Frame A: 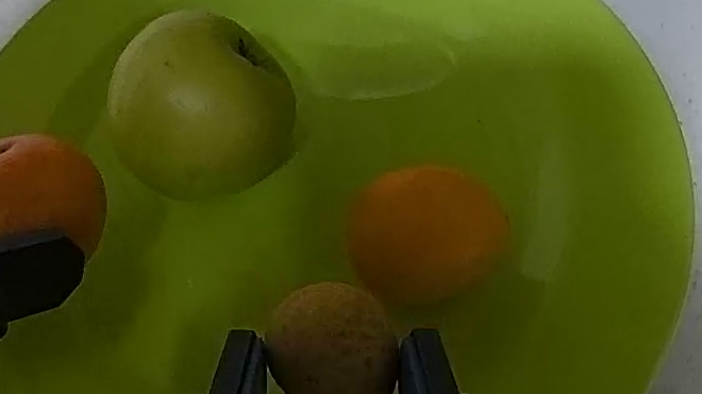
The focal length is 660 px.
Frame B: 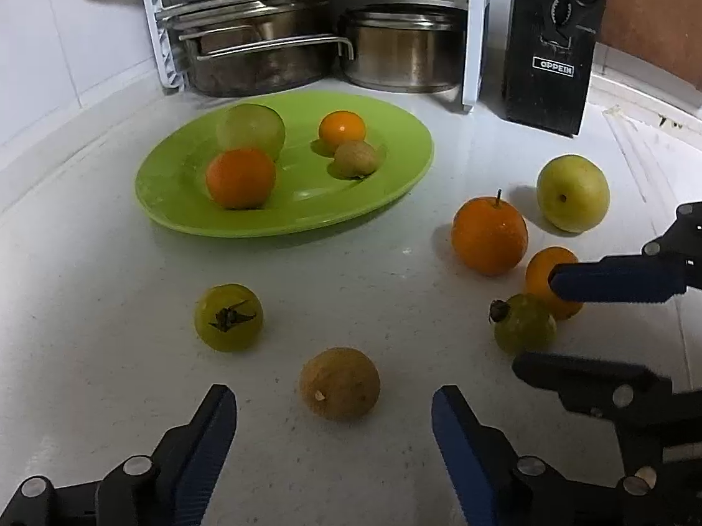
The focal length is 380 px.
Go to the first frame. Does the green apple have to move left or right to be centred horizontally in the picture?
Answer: right
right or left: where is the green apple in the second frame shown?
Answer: right
